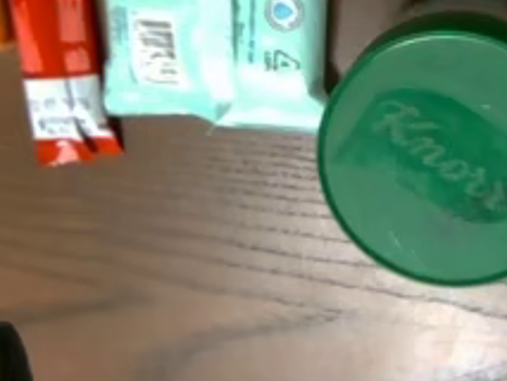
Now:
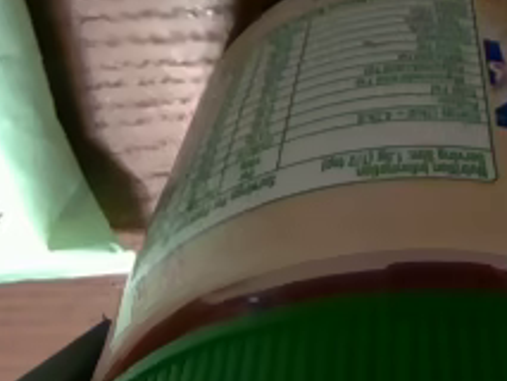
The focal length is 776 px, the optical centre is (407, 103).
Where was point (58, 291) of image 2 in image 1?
[285, 150]
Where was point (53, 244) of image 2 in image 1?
[309, 92]
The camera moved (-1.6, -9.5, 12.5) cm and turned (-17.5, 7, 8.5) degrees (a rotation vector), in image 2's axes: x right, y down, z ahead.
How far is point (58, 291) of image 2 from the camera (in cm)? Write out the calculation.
In image 1: (285, 150)
Lens distortion: small
With the camera's turn undone = (285, 150) rotated by (17.5, -7, -8.5) degrees = (171, -66)
Shift in y = -66 − 291 = -357 px
Pixels from centre = -66 − 103 = -169 px
Depth = (focal length × move down − pixels from centre × move ahead) ÷ shift = (776 × (-9.5) − (-169) × 12.5) ÷ (-357) = (-7372 − (-2112.5)) ÷ (-357) = -5259.5 ÷ (-357) = 14.7 cm
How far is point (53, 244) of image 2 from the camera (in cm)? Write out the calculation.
In image 1: (309, 92)
Lens distortion: small
With the camera's turn undone = (309, 92) rotated by (17.5, -7, -8.5) degrees = (184, -133)
Shift in y = -133 − 244 = -377 px
Pixels from centre = -133 − 103 = -236 px
Depth = (focal length × move down − pixels from centre × move ahead) ÷ shift = (776 × (-9.5) − (-236) × 12.5) ÷ (-377) = (-7372 − (-2950)) ÷ (-377) = -4422 ÷ (-377) = 11.7 cm
